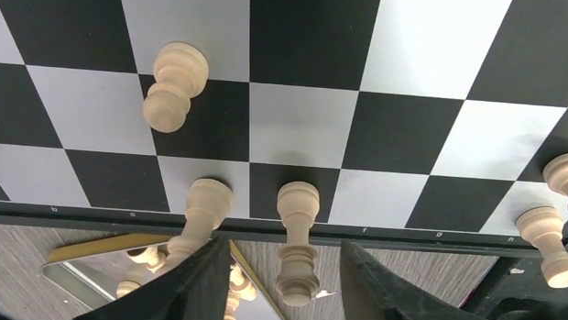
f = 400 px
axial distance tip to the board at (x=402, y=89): 2.6 centimetres
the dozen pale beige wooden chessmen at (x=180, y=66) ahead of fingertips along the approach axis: 2.0 centimetres
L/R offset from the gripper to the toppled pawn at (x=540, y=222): right 10.9 centimetres
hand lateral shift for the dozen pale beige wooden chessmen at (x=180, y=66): left 2.8 centimetres
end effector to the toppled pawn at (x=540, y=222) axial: 1.6 centimetres
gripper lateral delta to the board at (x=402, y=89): right 4.0 centimetres
